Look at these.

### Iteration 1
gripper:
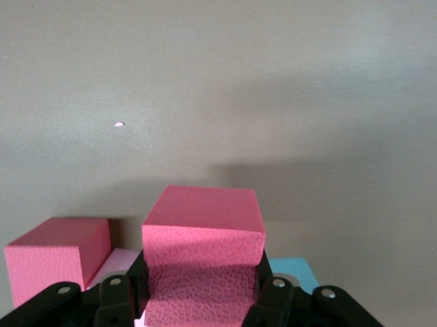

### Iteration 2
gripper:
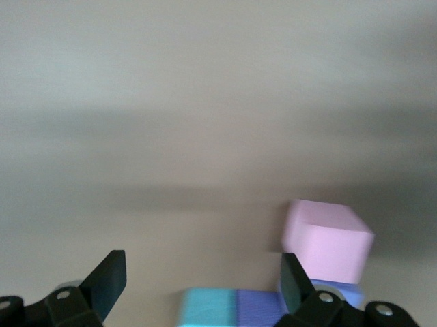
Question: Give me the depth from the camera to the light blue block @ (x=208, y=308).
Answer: 320 mm

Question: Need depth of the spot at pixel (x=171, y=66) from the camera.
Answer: 279 mm

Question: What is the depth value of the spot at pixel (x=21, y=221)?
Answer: 339 mm

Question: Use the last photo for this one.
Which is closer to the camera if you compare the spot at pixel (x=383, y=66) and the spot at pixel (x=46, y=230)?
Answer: the spot at pixel (x=383, y=66)

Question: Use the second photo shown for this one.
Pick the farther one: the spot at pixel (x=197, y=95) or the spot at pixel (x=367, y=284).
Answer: the spot at pixel (x=367, y=284)

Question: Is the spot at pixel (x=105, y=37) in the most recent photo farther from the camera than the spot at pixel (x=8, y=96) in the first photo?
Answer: yes

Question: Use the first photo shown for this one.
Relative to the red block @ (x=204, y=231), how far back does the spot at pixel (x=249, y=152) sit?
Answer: 124 mm

